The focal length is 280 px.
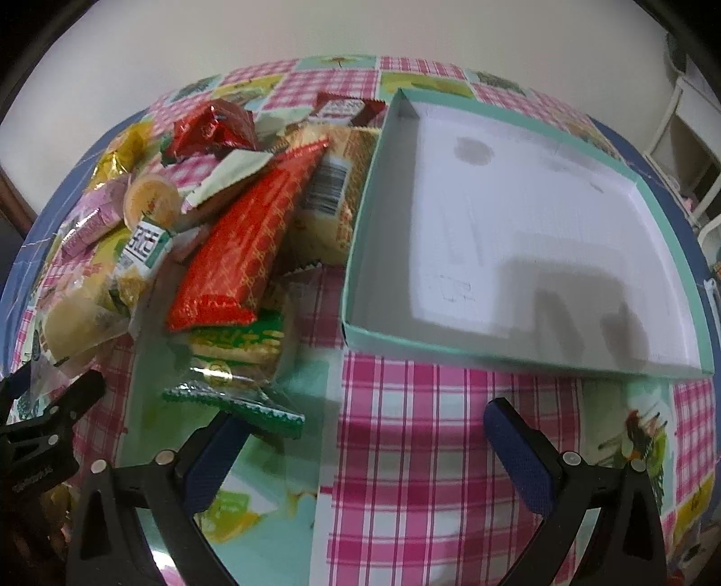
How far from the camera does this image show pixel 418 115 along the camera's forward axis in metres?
0.18

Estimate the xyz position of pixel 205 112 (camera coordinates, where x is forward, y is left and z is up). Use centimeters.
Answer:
(14.6, 12.7, 16.3)

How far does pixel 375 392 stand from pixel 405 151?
14.7 centimetres

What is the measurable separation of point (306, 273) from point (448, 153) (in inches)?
4.89

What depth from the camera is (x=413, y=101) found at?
0.19 meters

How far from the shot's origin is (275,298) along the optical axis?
0.355 ft

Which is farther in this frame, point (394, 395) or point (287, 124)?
point (287, 124)

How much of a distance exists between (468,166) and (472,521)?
18.8 centimetres

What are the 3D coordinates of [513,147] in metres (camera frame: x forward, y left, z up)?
(0.163, -0.115, 0.132)

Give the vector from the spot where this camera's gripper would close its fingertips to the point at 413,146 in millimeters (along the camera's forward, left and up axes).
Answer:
(29, -31, 151)

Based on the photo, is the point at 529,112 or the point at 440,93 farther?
the point at 529,112

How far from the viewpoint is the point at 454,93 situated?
0.21 m

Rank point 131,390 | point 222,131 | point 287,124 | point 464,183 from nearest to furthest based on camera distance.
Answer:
point 131,390 → point 464,183 → point 222,131 → point 287,124

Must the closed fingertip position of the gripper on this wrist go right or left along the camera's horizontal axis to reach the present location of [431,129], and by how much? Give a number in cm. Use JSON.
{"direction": "right", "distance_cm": 4.8}

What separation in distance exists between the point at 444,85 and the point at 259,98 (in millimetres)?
211

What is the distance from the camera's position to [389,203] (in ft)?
0.43

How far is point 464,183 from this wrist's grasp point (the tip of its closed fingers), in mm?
128

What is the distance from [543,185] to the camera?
14.4 cm

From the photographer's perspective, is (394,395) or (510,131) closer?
(394,395)

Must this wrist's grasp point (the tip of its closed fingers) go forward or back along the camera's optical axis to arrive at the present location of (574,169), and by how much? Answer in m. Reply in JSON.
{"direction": "forward", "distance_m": 0.026}

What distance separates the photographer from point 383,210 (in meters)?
0.13

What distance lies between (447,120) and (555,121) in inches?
6.48

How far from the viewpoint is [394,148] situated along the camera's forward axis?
0.16 meters

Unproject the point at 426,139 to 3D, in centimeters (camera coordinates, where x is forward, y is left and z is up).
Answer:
(16.3, -4.3, 12.6)

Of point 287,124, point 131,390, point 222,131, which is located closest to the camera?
point 131,390

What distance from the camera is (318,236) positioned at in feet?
0.40

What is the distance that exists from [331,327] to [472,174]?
125 millimetres
